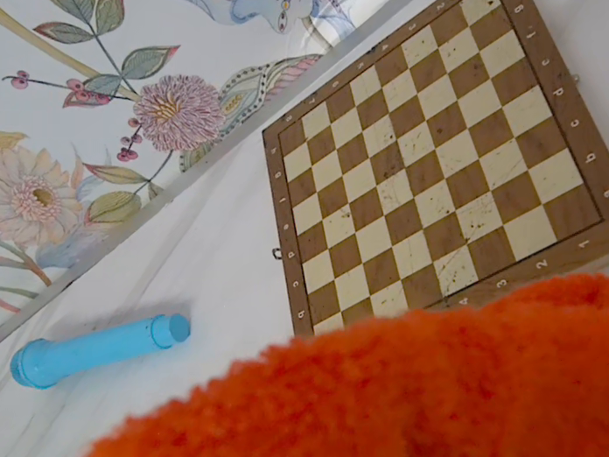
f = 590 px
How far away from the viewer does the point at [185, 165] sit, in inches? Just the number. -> 26.0
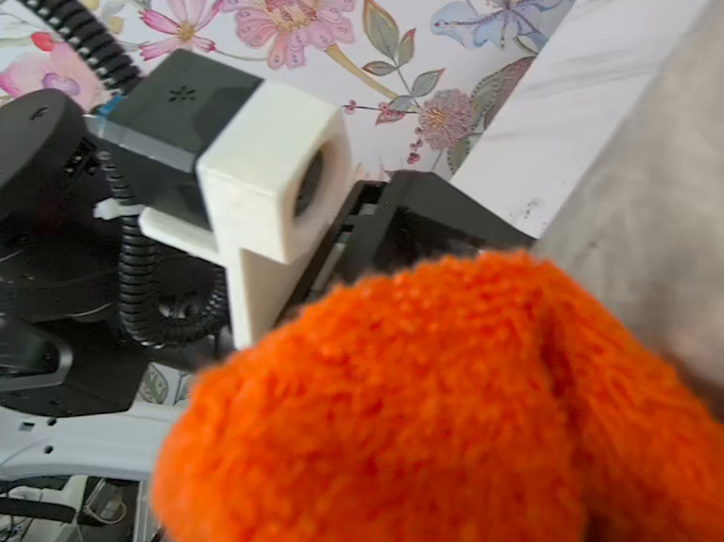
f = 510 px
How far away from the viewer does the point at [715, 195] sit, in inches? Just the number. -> 2.2
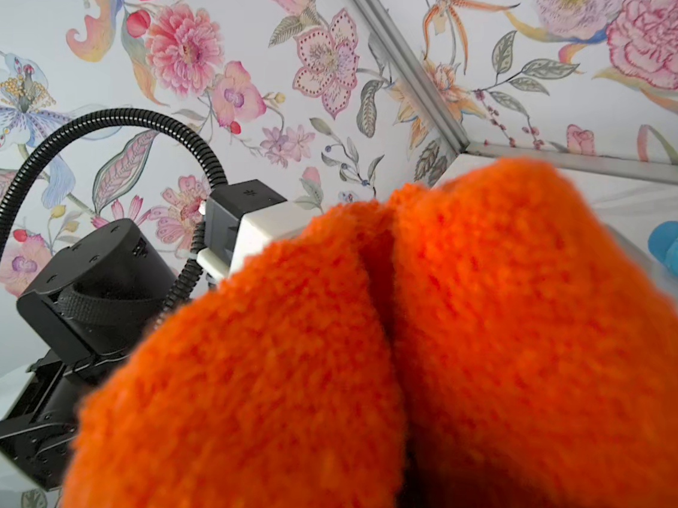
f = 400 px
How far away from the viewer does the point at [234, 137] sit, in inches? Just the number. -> 27.5
